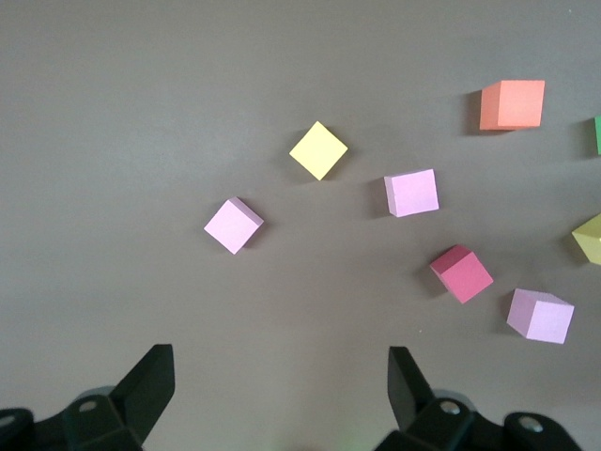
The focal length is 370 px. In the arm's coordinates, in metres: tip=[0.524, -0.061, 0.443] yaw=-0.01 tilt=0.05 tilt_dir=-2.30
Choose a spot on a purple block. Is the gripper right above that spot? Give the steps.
Purple block: at (411, 193)
Going straight down, the gripper lands at: (306, 232)
Offset right in the image ~ 0.157 m
Offset up in the image ~ 0.065 m
Image right, in the arm's axes = (cos(yaw), sin(yaw)) = (cos(-0.01), sin(-0.01)) = (1.000, -0.010)
Image up, in the arm's axes = (-sin(yaw), cos(yaw)) = (0.010, 1.000)
Move = offset right * image right + offset up * image up = 0.157 * (1.000, -0.010) + 0.065 * (0.010, 1.000) = (0.158, 0.063) m
Target = tip + move = (0.524, -0.061) + (0.158, 0.063) = (0.682, 0.002) m
Distance to move = sqrt(0.158**2 + 0.063**2) = 0.170 m
Lined up (within 0.02 m)? 0.170 >= 0.02, so no
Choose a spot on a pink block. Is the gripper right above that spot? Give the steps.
Pink block: at (235, 223)
Going straight down, the gripper lands at: (306, 232)
Offset right in the image ~ -0.106 m
Offset up in the image ~ 0.023 m
Image right, in the arm's axes = (cos(yaw), sin(yaw)) = (cos(-0.01), sin(-0.01)) = (1.000, -0.010)
Image up, in the arm's axes = (-sin(yaw), cos(yaw)) = (0.010, 1.000)
Move = offset right * image right + offset up * image up = -0.106 * (1.000, -0.010) + 0.023 * (0.010, 1.000) = (-0.106, 0.024) m
Target = tip + move = (0.524, -0.061) + (-0.106, 0.024) = (0.418, -0.037) m
Distance to move = sqrt((-0.106)**2 + 0.024**2) = 0.109 m
Lined up (within 0.02 m)? 0.109 >= 0.02, so no
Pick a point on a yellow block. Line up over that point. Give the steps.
Yellow block: at (320, 149)
Going straight down, the gripper lands at: (306, 232)
Offset right in the image ~ 0.024 m
Offset up in the image ~ 0.129 m
Image right, in the arm's axes = (cos(yaw), sin(yaw)) = (cos(-0.01), sin(-0.01)) = (1.000, -0.010)
Image up, in the arm's axes = (-sin(yaw), cos(yaw)) = (0.010, 1.000)
Move = offset right * image right + offset up * image up = 0.024 * (1.000, -0.010) + 0.129 * (0.010, 1.000) = (0.025, 0.129) m
Target = tip + move = (0.524, -0.061) + (0.025, 0.129) = (0.549, 0.068) m
Distance to move = sqrt(0.025**2 + 0.129**2) = 0.131 m
Lined up already (within 0.02 m)? 0.131 >= 0.02, so no
